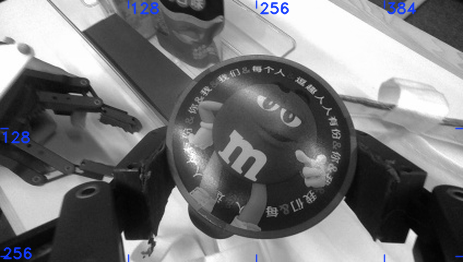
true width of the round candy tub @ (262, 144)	66 millimeters
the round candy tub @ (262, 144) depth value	83 millimeters
